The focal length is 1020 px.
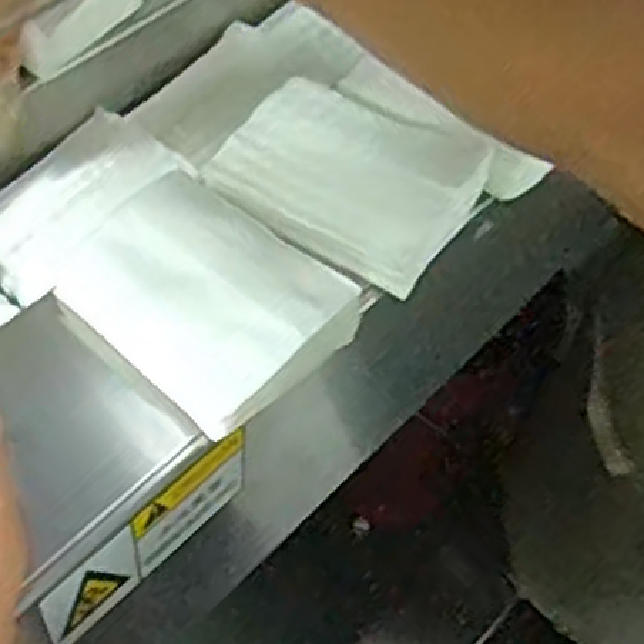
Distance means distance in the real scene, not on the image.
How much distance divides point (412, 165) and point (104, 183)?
0.508ft

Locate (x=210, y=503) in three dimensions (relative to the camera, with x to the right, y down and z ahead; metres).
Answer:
(-0.046, 0.074, 0.407)

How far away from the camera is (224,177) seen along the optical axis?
0.444 metres

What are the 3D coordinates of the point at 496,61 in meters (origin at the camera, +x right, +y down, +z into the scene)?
(0.054, -0.081, 0.346)

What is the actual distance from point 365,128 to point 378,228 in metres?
0.055

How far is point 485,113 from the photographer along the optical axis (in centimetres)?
37.0

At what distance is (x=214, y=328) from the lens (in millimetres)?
385

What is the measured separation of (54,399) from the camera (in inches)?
19.64

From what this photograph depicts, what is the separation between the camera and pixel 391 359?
3.872 feet

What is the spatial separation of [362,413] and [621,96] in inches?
35.60

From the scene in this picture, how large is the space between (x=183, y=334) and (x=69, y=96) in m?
0.216

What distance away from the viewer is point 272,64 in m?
0.610

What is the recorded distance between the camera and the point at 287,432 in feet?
4.059

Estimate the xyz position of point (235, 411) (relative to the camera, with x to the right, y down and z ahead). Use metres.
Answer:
(-0.032, 0.033, 0.372)

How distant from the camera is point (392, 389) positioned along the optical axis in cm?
119.2

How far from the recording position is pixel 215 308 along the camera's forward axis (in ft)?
1.276

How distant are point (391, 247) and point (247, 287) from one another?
0.218 feet
